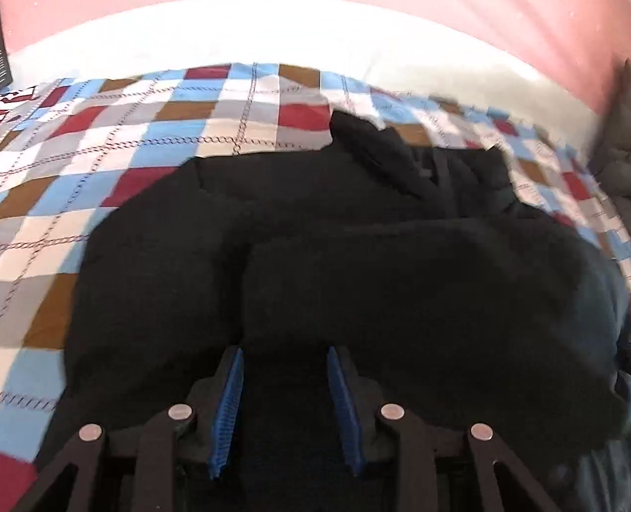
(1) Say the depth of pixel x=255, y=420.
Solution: 10.1 centimeters
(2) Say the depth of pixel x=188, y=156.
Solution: 29.5 centimeters
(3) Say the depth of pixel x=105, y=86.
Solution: 37.0 centimeters
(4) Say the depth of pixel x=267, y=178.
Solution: 21.5 centimeters
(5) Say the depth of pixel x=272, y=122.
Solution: 35.9 centimeters
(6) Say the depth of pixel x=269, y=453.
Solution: 9.3 centimeters
